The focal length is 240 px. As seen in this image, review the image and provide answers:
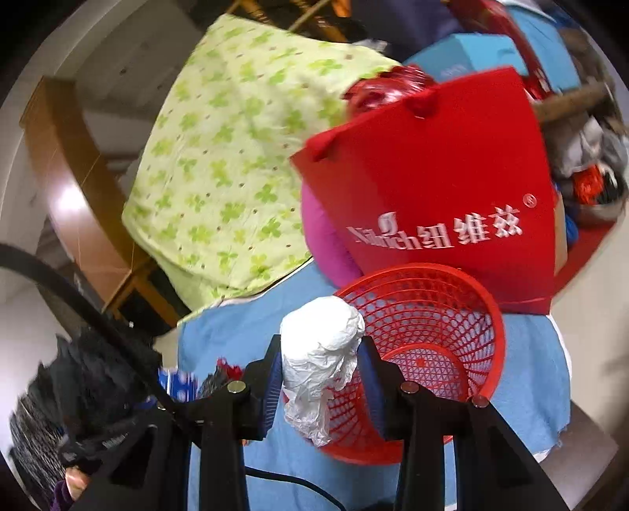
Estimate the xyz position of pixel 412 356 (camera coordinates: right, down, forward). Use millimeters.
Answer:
(137, 118, 312)

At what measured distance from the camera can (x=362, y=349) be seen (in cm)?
10.8

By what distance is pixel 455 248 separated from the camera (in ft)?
0.716

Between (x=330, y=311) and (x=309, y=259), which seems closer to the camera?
(x=330, y=311)

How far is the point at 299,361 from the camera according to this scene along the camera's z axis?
0.109 meters

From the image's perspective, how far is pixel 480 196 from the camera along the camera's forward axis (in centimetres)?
16.3

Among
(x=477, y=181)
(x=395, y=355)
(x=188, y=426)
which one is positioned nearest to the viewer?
(x=188, y=426)

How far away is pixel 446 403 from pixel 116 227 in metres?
1.428

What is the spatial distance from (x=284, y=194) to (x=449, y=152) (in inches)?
36.40

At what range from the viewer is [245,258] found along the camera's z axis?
1.010m

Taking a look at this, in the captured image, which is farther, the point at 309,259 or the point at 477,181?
the point at 309,259

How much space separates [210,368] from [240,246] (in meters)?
0.570

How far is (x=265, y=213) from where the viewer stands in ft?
3.366

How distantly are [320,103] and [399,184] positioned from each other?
0.496m

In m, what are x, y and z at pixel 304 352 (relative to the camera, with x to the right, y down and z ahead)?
(-0.006, 0.036, 0.107)

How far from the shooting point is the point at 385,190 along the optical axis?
0.697 feet

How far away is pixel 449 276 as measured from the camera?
24.0 cm

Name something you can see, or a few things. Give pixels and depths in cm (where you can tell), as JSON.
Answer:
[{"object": "green quilt", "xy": [236, 157], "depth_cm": 94.1}, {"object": "wad", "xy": [322, 354], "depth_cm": 10.9}, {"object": "basket", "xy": [452, 291]}, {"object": "bag", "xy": [433, 165], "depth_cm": 16.5}]
